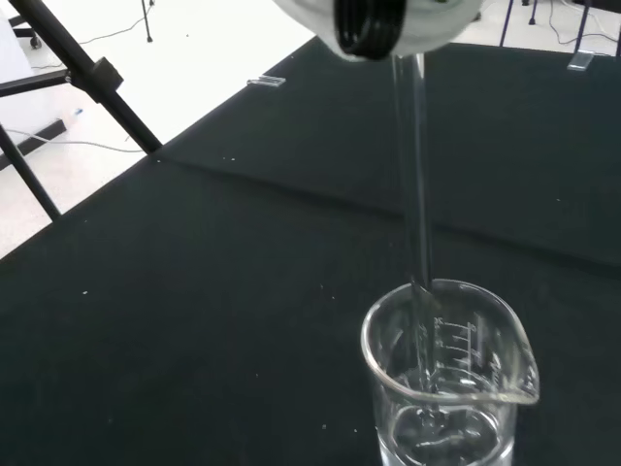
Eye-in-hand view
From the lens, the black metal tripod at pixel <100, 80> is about 59.2 centimetres away.
